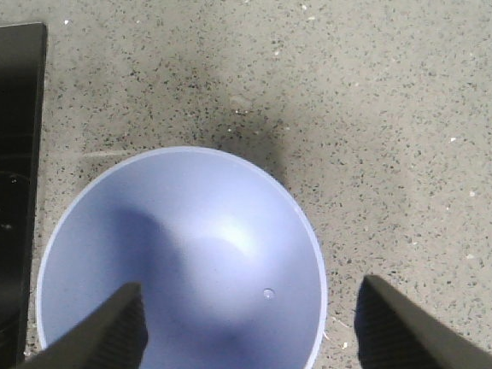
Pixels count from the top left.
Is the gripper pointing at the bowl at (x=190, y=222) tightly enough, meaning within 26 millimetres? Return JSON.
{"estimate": false}
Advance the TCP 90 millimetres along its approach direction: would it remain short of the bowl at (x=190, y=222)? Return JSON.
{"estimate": true}
